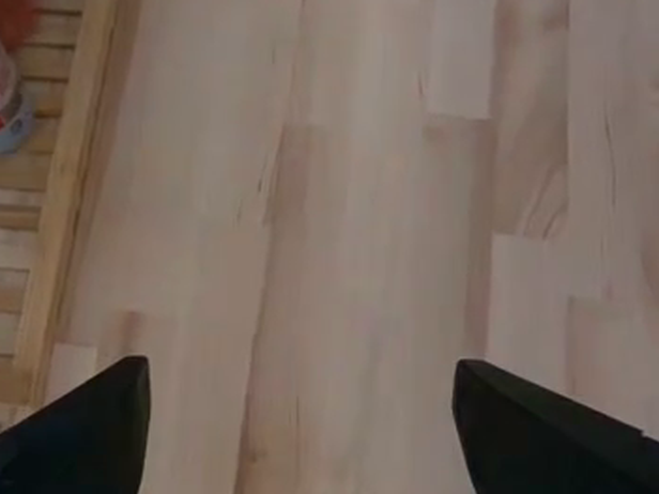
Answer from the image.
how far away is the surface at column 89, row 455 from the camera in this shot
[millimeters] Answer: Roughly 69 mm.
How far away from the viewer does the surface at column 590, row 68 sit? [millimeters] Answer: It's 442 mm away.
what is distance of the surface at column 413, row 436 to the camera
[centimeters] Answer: Around 35.5 cm.
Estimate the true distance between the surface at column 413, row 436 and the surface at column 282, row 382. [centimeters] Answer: It's about 8.3 cm.
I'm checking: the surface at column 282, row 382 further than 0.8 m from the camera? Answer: no
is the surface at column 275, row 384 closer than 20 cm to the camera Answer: no
